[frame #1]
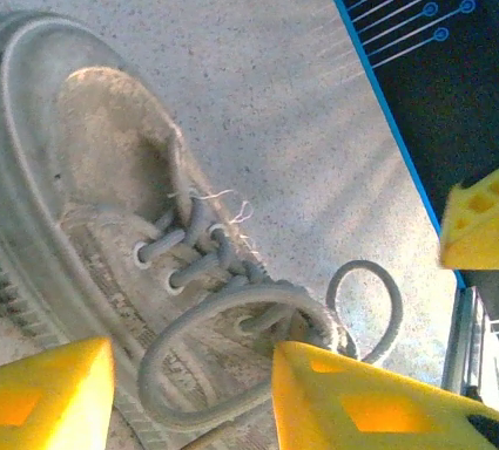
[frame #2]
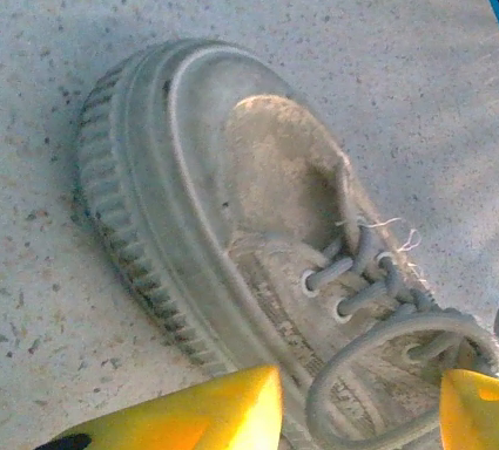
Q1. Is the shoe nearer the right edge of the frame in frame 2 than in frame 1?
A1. Yes.

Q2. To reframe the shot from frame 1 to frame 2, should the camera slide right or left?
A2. Left.

